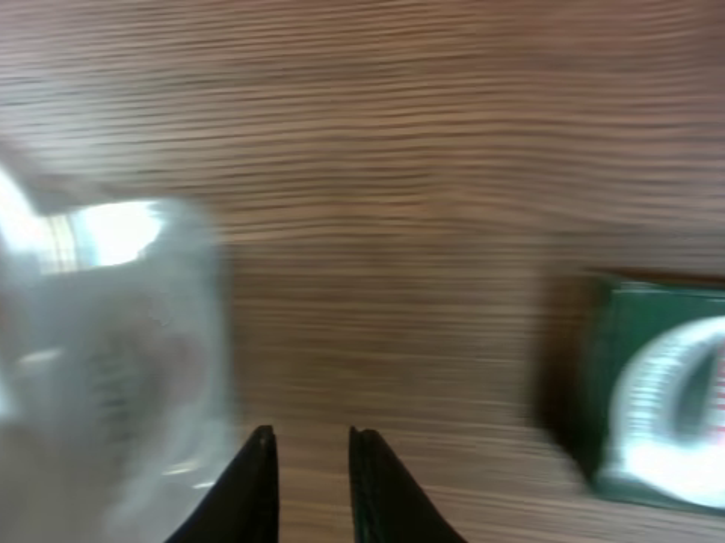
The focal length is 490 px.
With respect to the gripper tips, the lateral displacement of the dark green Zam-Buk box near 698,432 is 10.1cm to the right.
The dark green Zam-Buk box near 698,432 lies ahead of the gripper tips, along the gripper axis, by 3.0cm.
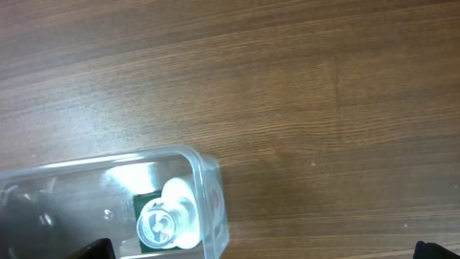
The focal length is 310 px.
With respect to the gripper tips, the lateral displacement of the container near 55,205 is 27.1cm to the left.
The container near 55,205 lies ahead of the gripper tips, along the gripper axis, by 24.0cm.
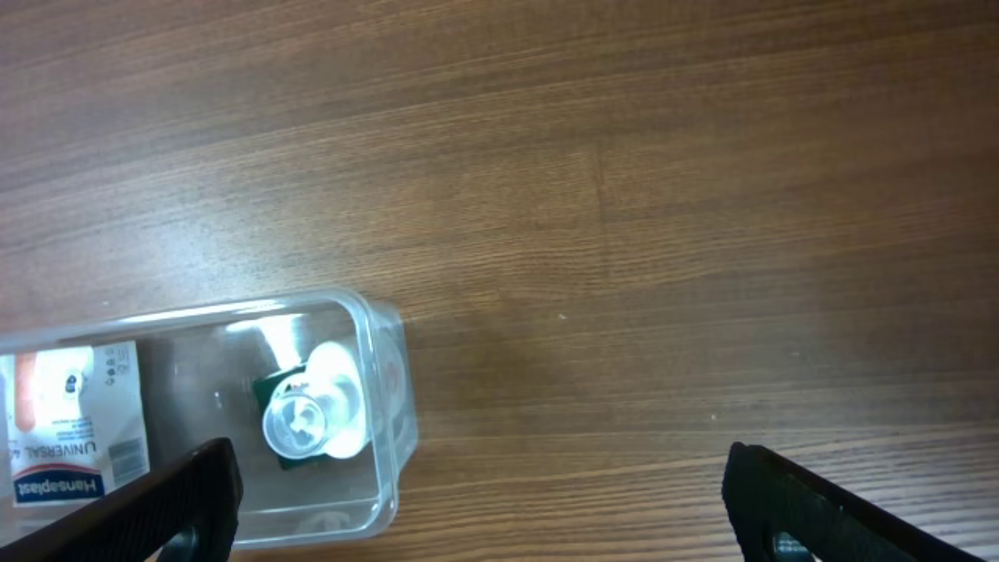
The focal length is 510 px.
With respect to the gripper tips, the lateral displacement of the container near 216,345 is 20.9cm to the left.
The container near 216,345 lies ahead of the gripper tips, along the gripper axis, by 24.7cm.
